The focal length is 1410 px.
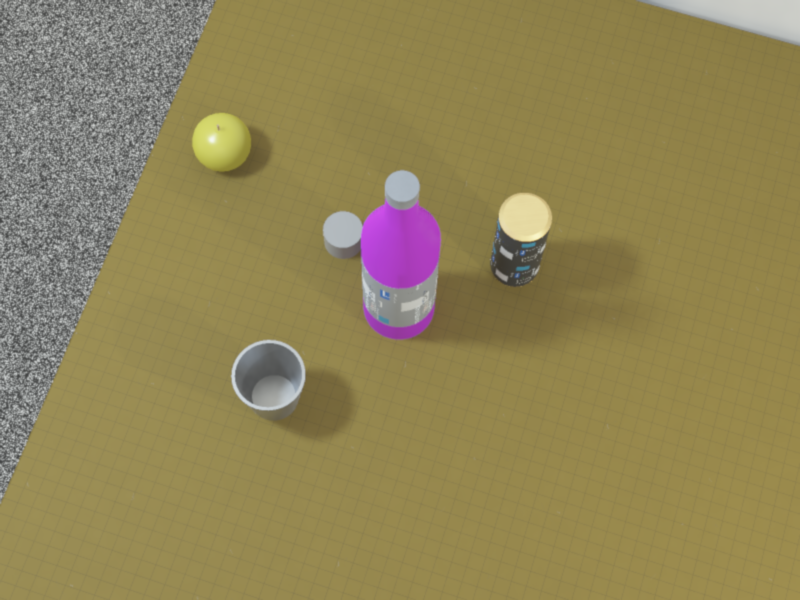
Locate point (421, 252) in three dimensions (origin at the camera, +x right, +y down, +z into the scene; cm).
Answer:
(2.0, -4.4, 131.7)

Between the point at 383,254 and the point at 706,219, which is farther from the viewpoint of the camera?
the point at 706,219

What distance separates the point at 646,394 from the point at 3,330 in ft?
4.24

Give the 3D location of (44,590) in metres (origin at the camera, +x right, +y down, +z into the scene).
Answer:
(-0.354, 0.289, 1.406)

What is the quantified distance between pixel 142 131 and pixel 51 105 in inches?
6.84

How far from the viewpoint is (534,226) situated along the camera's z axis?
1405 millimetres

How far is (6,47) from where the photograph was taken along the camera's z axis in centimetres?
257.5

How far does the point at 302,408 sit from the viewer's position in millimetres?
1475

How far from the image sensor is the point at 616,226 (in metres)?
1.55

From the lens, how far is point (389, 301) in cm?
139.9

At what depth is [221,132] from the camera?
1.52 meters

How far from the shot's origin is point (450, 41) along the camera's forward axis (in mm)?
1632

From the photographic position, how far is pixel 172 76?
255.8cm

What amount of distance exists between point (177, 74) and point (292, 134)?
3.398 feet

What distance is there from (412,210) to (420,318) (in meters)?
0.23

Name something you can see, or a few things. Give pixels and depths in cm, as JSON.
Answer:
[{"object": "cylinder", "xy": [342, 235], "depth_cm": 151.1}, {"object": "can", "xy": [520, 239], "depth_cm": 140.3}]

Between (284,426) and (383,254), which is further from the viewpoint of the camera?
(284,426)

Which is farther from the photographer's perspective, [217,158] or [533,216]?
[217,158]
